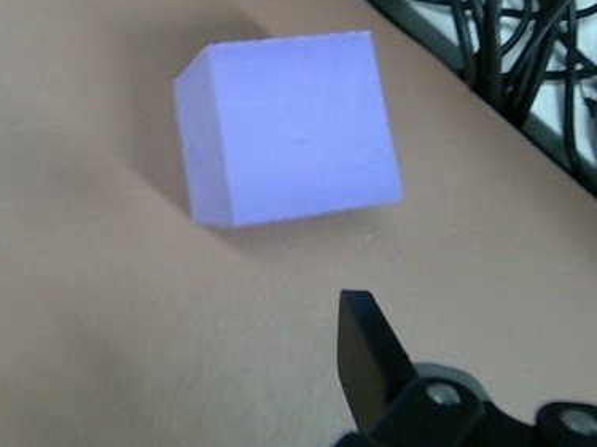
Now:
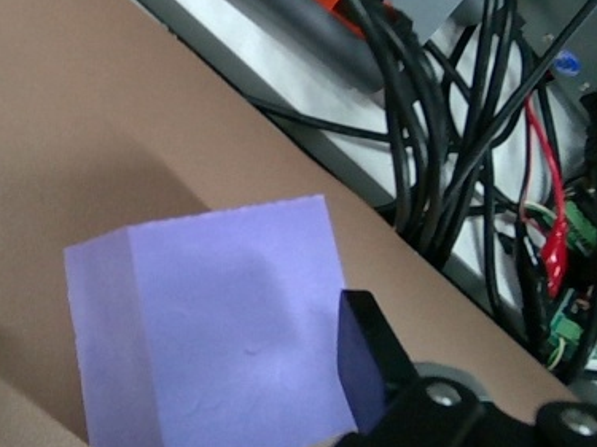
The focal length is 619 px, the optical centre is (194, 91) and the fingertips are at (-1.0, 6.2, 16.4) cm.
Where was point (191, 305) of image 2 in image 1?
[254, 103]
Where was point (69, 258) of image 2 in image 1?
[176, 86]
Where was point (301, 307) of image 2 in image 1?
[343, 113]
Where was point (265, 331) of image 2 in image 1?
[312, 127]
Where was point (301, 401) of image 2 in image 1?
[339, 177]
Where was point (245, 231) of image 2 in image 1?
[300, 54]
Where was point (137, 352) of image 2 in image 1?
[215, 133]
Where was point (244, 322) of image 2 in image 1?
[295, 119]
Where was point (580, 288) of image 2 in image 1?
out of view
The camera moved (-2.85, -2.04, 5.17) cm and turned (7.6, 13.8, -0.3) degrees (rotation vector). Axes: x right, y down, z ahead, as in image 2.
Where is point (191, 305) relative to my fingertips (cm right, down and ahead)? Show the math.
Same point in image 1: (254, 103)
Lens distortion: small
Without the rotation = (254, 103) rotated by (-7.6, -13.8, 0.3) degrees = (103, 186)
Parallax in y = 186 - 305 = -119 px
Pixels from centre = 186 - 91 = 95 px
Depth = (focal length * move down - pixels from centre * move ahead) / parallax = (619 * (-2.04) - 95 * 5.17) / (-119) = (-1262.76 - 491.15) / (-119) = -1753.91 / (-119) = 14.7 cm
Right of the camera = (x - centre x) * depth / focal length = (191 - 194) * 14.7 / 619 = -0.1 cm
Down from the camera = (y - centre y) * depth / focal length = (305 - 91) * 14.7 / 619 = 5.1 cm
From the fingertips = (right, down, depth) - fingertips = (-0.1, 5.1, 14.7) - (-1.0, 6.2, 16.4) = (0.9, -1.1, -1.7) cm
Between the fingers? maybe
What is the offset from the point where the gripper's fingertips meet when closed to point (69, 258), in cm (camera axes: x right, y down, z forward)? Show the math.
Same point in image 1: (176, 86)
Lens distortion: small
Without the rotation = (176, 86) rotated by (-7.6, -13.8, 0.3) degrees = (22, 170)
Parallax in y = 170 - 258 = -88 px
Pixels from centre = 170 - 91 = 79 px
Depth = (focal length * move down - pixels from centre * move ahead) / parallax = (619 * (-2.04) - 79 * 5.17) / (-88) = (-1262.76 - 408.43) / (-88) = -1671.19 / (-88) = 19.0 cm
Right of the camera = (x - centre x) * depth / focal length = (69 - 194) * 19.0 / 619 = -3.8 cm
Down from the camera = (y - centre y) * depth / focal length = (258 - 91) * 19.0 / 619 = 5.1 cm
From the fingertips = (right, down, depth) - fingertips = (-3.8, 5.1, 19.0) - (-1.0, 6.2, 16.4) = (-2.8, -1.1, 2.6) cm
Between the fingers? no
